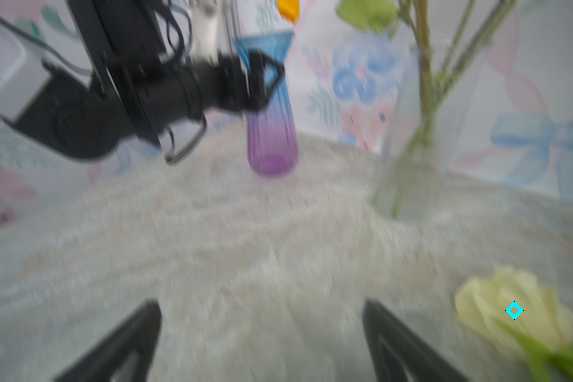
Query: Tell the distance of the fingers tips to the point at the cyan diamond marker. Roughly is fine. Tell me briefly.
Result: approx 0.22 m
